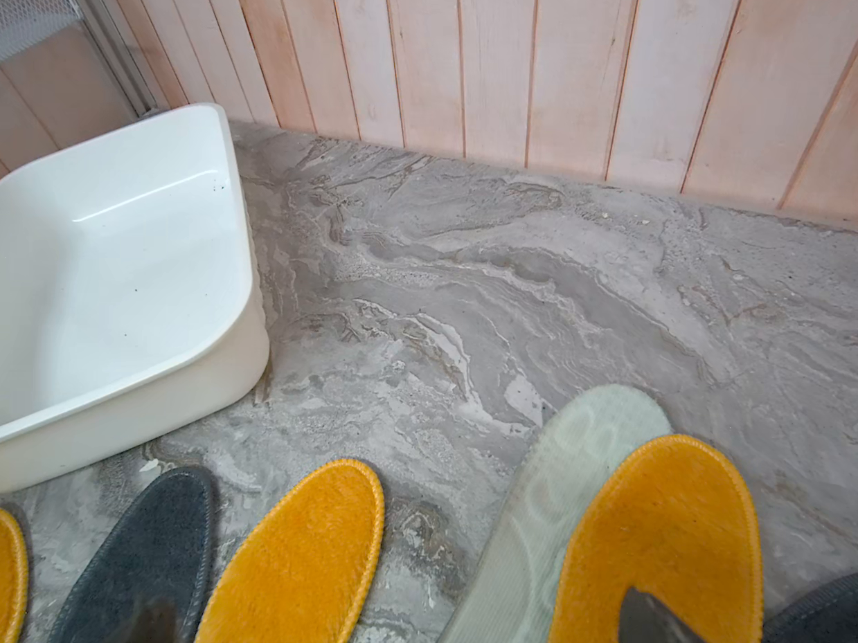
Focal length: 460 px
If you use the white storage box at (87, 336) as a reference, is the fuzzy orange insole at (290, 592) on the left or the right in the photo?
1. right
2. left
1
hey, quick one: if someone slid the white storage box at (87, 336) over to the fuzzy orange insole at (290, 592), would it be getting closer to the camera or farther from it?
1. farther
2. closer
2
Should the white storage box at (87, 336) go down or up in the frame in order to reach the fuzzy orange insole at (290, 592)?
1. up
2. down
2
